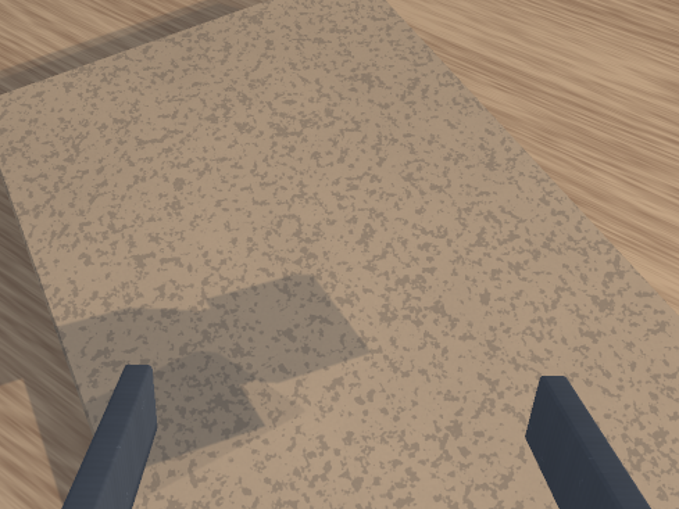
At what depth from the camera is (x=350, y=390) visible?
13.7 centimetres

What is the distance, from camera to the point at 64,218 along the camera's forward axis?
6.10 inches

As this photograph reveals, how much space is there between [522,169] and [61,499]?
0.507ft

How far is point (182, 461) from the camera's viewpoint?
0.13m

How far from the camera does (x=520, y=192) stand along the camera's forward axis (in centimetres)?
16.7

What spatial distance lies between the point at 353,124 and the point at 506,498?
108mm

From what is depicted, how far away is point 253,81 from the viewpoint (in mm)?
183

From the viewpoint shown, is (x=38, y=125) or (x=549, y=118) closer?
(x=38, y=125)

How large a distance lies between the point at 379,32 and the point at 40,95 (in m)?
0.11

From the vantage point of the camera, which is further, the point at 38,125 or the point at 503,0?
the point at 503,0

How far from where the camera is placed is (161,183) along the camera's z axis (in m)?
0.16

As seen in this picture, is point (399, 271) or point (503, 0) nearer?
point (399, 271)

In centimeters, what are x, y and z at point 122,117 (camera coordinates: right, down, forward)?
(-6.6, -4.2, 17.3)

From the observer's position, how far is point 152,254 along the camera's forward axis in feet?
0.50

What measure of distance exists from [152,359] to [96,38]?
6.21 inches

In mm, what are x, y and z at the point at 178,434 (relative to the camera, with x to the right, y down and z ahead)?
(-36, 40, 130)

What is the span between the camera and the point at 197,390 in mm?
135
